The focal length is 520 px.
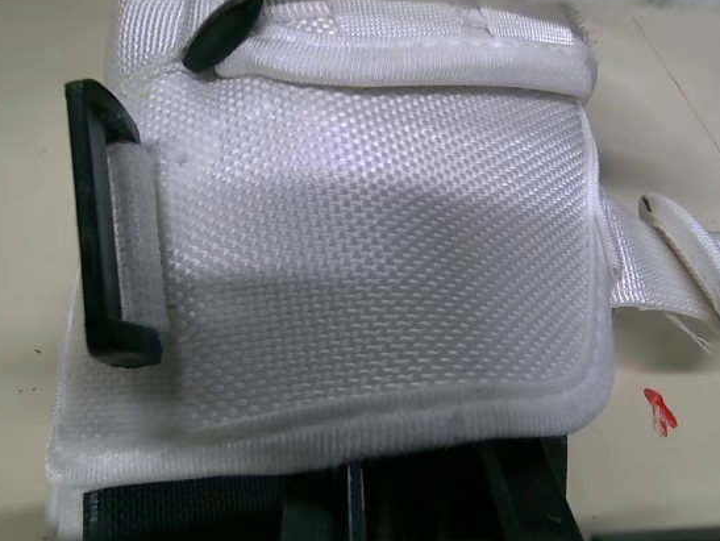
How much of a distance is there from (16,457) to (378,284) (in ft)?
0.225

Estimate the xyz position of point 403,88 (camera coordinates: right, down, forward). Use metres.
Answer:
(0.007, -0.028, 0.080)

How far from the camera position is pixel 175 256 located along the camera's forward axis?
0.069m

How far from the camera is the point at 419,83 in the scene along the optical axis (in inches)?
3.08

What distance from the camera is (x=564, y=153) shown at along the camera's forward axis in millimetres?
87

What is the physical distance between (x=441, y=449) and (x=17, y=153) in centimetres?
10.8

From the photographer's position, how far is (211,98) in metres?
0.075

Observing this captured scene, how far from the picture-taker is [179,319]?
0.069 m

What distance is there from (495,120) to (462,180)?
0.043ft

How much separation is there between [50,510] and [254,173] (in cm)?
6.3

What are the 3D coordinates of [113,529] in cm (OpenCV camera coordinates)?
(-3.7, 3.9, 7.6)

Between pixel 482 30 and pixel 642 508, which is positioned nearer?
pixel 482 30

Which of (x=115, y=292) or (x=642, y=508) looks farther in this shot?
(x=642, y=508)

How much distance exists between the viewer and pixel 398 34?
0.078 metres

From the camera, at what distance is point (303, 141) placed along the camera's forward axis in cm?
7.4

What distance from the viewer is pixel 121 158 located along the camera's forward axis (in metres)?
0.066

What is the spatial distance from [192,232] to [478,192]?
42mm

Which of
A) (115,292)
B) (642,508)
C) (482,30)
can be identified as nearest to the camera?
(115,292)

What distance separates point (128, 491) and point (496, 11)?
0.094m

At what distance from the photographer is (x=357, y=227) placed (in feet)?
0.237

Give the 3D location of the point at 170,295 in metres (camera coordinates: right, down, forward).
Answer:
(-0.026, 0.003, 0.069)

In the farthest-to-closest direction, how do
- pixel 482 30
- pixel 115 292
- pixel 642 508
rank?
1. pixel 642 508
2. pixel 482 30
3. pixel 115 292
